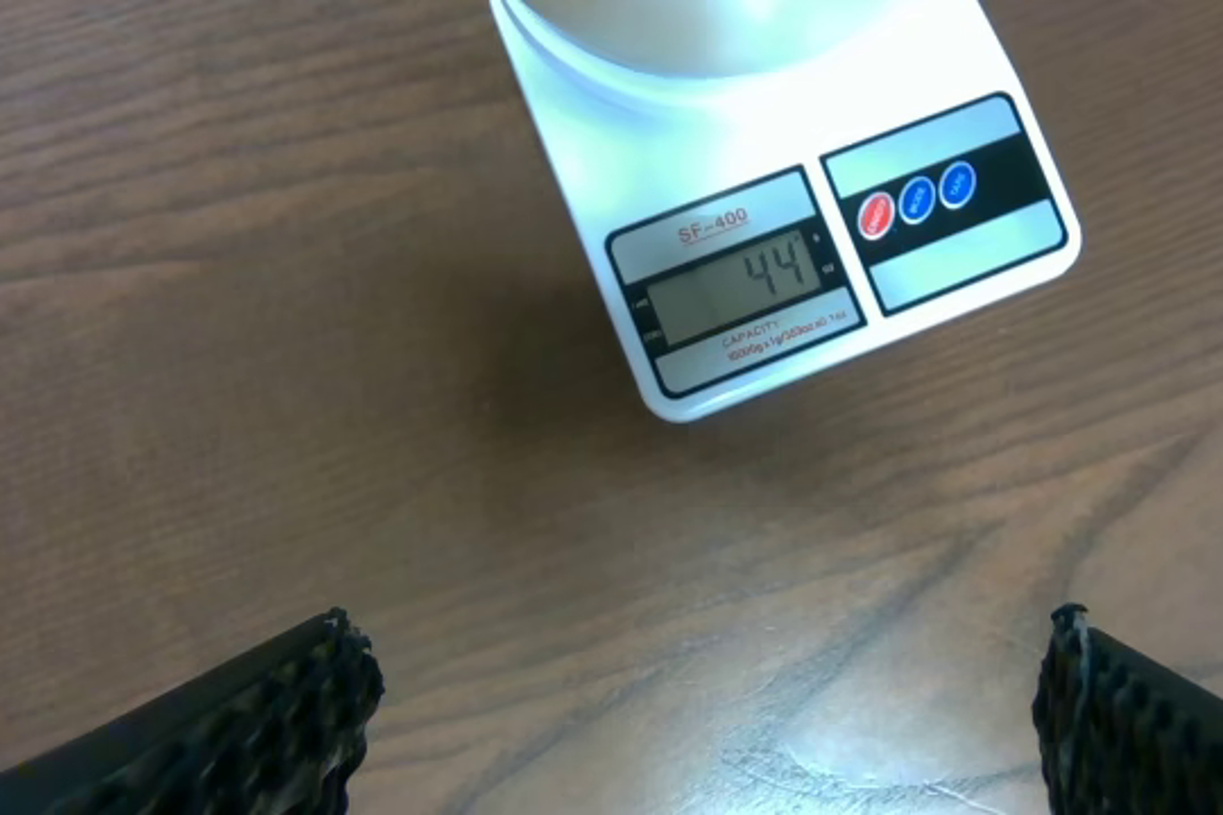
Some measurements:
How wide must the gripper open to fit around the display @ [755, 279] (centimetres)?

2

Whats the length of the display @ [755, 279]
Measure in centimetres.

5

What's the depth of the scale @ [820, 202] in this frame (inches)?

9

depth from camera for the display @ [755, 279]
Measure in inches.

9

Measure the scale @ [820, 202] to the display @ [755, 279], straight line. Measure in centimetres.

3

